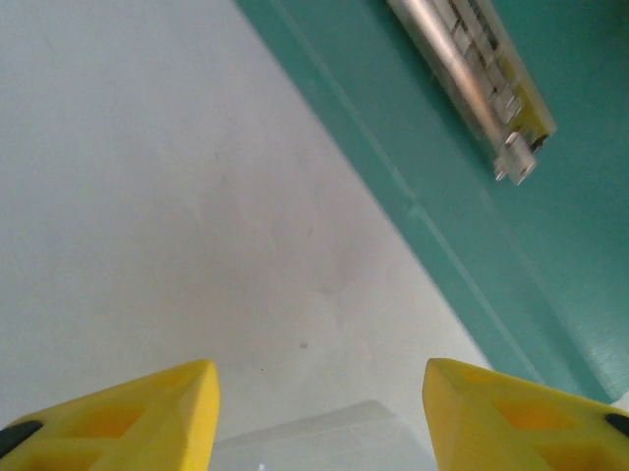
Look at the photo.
distance from camera to the spot at pixel [421, 144]	123 millimetres
extra depth of the spot at pixel [87, 109] over the spot at pixel [28, 429]	38 millimetres
camera range to the spot at pixel [265, 41]	108 millimetres
the spot at pixel [428, 331] z distance from camera	132 millimetres
real distance the spot at pixel [421, 144] to the spot at pixel [324, 338]	69 millimetres
camera range to the spot at pixel [216, 168]	109 millimetres
depth at the spot at pixel [324, 338]	123 millimetres
